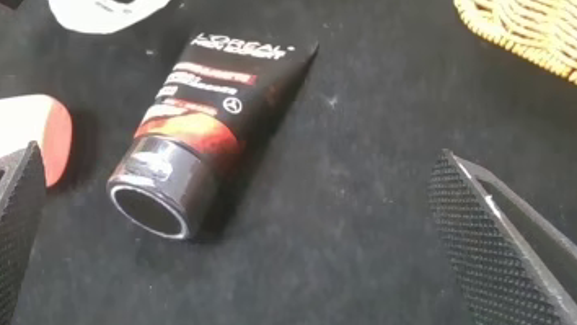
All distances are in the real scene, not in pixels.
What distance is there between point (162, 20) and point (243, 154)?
Point (243, 154) lies at a distance from point (162, 20) of about 0.113 m.
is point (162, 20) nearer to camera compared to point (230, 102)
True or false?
false
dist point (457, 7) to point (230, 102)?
Point (457, 7) and point (230, 102) are 0.128 m apart.
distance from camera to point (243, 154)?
In camera coordinates, point (243, 154) has a depth of 0.279 m.
